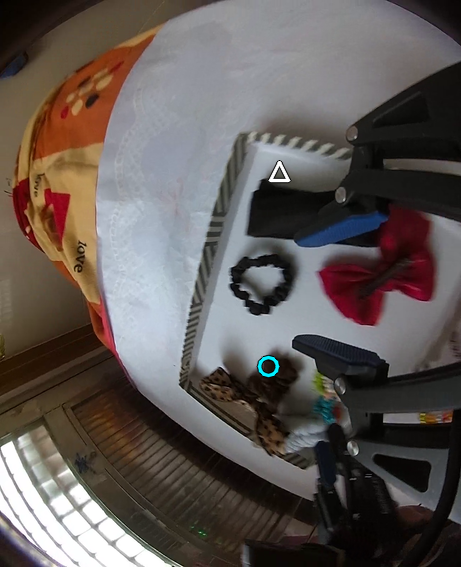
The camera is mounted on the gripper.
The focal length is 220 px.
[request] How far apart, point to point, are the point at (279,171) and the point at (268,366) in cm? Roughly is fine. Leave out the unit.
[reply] 20
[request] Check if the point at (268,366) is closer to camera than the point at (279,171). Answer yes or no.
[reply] No.
